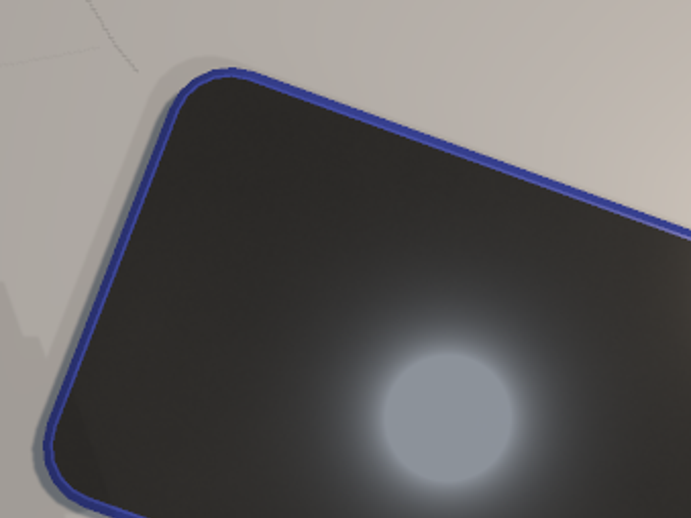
How far from the camera would you say the surface at <263, 494> is?
Answer: It's roughly 8 in from the lens.
Work out how far the phone seen at <559, 431> is from the camera's viewpoint.
Answer: I'd say 8 in.
So how far away from us is the surface at <172, 268> in this picture?
Answer: It's 9 in away.
How far is the phone seen at <559, 431> from the surface at <192, 178>?
Answer: It comes to 3 in.
How far back from the lens is the surface at <563, 211>?
Answer: It's about 8 in away.
